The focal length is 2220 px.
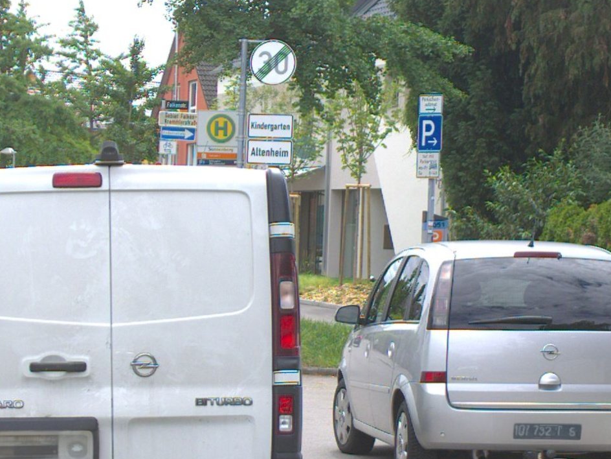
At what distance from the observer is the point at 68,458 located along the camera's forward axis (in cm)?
1003

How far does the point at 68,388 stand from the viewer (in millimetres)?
10071

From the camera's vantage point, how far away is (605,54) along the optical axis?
31.7 meters

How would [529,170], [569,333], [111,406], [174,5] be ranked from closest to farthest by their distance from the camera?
1. [111,406]
2. [569,333]
3. [174,5]
4. [529,170]

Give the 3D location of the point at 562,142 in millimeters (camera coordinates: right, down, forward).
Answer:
(3907, -1312, 34149)

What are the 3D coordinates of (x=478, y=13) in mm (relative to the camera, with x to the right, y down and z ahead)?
(2709, -3351, 35109)

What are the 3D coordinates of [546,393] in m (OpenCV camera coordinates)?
(1.48, 1.00, 13.74)

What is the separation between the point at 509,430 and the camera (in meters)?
13.7

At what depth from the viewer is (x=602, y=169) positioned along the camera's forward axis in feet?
101

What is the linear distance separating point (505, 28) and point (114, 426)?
82.7 feet

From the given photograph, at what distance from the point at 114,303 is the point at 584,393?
456 centimetres

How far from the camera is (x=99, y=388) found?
10.1m

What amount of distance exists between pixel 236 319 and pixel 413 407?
440cm

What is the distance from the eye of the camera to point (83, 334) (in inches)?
396

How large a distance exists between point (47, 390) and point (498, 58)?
85.2 ft

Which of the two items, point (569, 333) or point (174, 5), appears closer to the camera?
point (569, 333)

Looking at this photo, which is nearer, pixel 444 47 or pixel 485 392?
pixel 485 392

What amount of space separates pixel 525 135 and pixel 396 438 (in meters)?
19.9

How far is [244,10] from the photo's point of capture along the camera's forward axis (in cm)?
2918

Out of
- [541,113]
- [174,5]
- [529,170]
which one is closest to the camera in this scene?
[174,5]

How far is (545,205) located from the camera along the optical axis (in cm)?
3050

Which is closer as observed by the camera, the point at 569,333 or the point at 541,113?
the point at 569,333

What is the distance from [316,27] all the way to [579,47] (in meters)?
4.82
